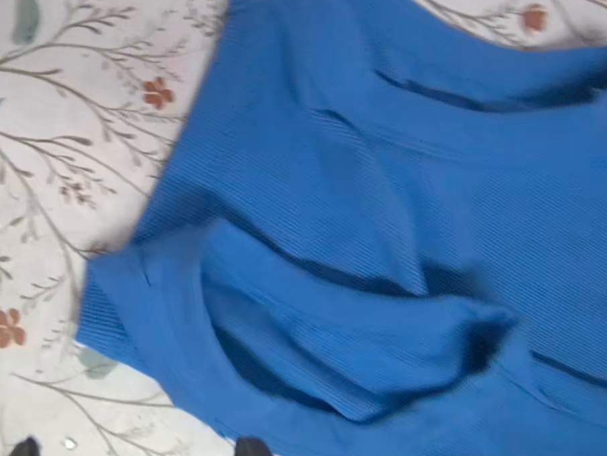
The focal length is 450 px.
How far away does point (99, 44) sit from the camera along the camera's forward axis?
18.8cm

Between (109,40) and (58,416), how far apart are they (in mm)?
169

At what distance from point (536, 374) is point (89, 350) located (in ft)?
0.77

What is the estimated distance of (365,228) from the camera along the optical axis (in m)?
0.25

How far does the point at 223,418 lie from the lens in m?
0.22

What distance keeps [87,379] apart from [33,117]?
0.12m

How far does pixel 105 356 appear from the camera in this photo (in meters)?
0.20

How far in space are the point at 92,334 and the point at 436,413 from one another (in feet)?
0.59

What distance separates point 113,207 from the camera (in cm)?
19.7

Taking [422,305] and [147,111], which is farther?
[422,305]

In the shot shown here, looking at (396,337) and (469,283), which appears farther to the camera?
(469,283)

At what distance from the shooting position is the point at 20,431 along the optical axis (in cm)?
18.7

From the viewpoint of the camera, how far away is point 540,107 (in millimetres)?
281

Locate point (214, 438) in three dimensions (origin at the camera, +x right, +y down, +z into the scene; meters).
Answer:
(-0.046, 0.099, 0.230)

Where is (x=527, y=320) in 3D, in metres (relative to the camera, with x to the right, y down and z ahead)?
(0.109, 0.045, 0.295)

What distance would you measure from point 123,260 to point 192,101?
78 mm

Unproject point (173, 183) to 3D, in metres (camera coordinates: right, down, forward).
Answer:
(-0.062, -0.020, 0.208)

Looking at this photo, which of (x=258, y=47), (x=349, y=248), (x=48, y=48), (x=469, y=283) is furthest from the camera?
(x=469, y=283)

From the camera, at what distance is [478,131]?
266 mm

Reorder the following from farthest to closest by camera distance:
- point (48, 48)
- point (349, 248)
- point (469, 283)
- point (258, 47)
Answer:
1. point (469, 283)
2. point (349, 248)
3. point (258, 47)
4. point (48, 48)

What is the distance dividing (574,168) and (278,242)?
0.16 metres

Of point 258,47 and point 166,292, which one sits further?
point 258,47

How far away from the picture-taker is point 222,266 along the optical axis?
0.723 ft
